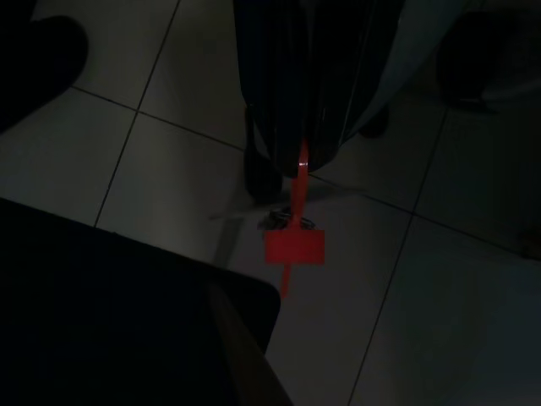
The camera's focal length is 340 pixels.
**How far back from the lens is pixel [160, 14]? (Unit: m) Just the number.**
0.667

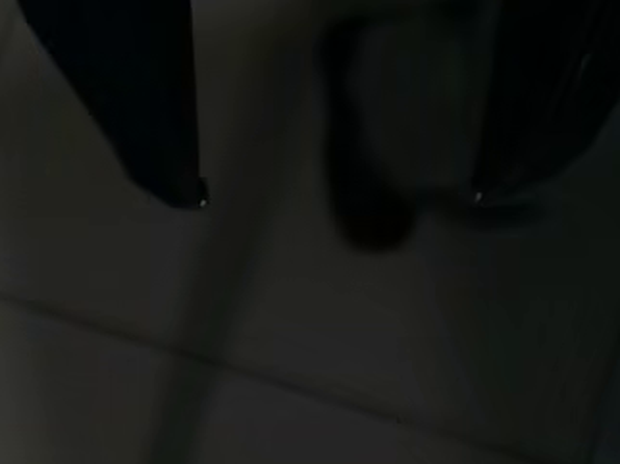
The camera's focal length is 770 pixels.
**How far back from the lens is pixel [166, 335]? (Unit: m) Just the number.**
0.658

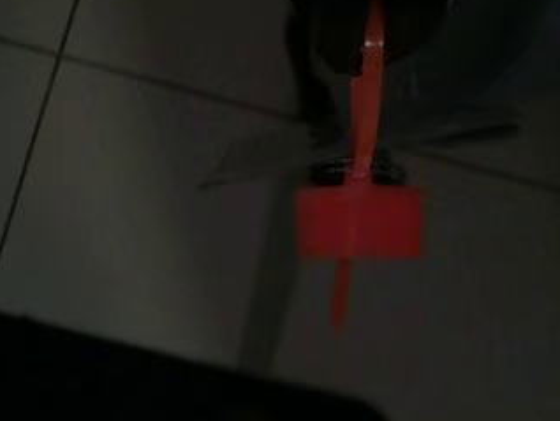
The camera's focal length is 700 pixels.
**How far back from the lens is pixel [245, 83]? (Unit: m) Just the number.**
0.669

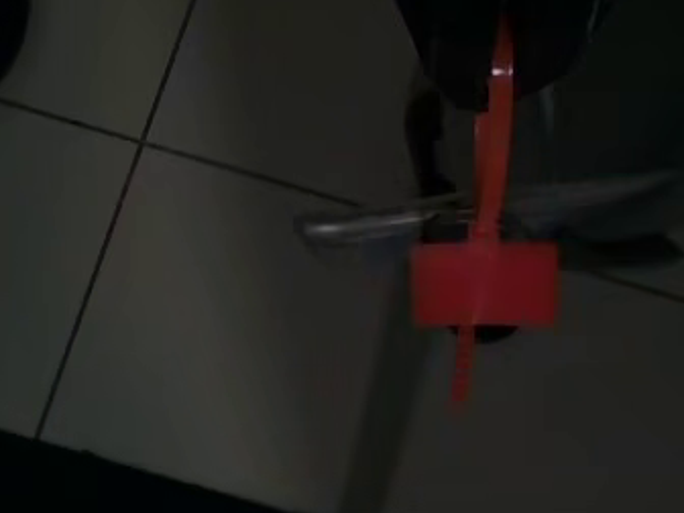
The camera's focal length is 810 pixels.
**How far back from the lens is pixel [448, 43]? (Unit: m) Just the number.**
0.086

